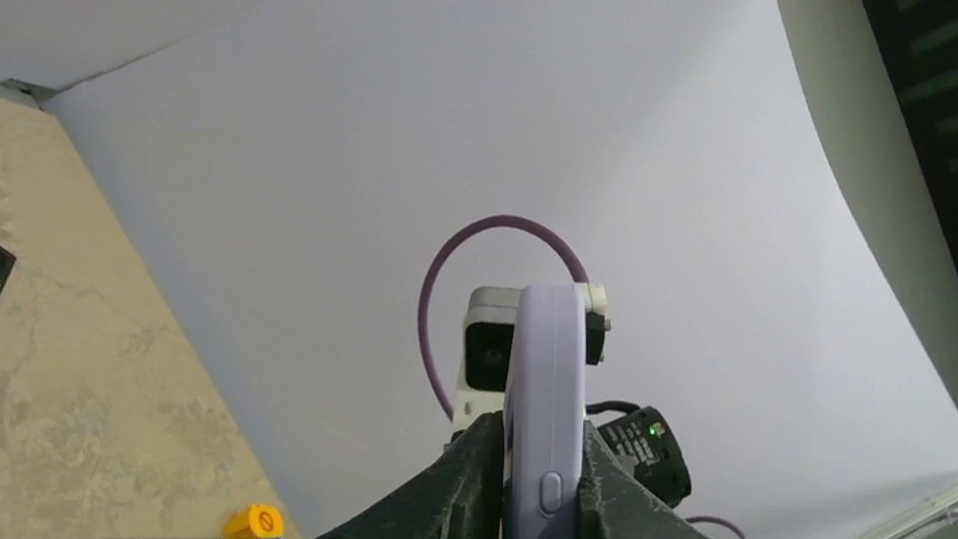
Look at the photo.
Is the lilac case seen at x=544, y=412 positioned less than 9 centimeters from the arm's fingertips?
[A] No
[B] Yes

B

